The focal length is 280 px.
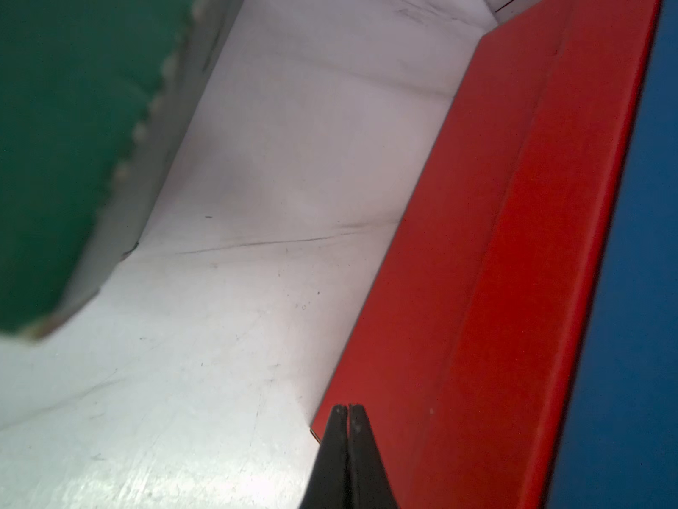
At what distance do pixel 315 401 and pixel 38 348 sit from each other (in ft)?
0.446

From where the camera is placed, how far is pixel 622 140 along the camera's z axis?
10.7cm

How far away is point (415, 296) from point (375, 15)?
0.579ft

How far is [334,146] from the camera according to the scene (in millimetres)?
180

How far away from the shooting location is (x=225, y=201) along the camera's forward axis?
0.146 meters

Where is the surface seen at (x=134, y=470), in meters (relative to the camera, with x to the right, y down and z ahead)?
(-0.094, 0.093, 0.130)

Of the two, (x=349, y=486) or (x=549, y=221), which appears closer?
(x=349, y=486)

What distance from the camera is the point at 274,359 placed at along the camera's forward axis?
0.541 ft

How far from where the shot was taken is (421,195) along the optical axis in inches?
8.14

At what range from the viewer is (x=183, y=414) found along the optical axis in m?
0.140

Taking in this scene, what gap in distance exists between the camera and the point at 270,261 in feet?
0.527

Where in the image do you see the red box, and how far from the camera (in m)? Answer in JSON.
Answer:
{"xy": [471, 264], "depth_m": 0.139}

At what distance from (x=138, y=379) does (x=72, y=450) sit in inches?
1.28

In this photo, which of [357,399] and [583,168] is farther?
[357,399]

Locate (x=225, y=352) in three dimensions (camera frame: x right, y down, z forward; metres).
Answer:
(-0.060, 0.049, 0.150)

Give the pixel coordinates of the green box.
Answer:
(9, 153)

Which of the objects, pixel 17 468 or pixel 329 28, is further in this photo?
pixel 329 28

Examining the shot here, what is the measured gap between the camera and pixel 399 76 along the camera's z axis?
207 mm

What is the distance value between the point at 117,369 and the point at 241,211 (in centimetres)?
8.7
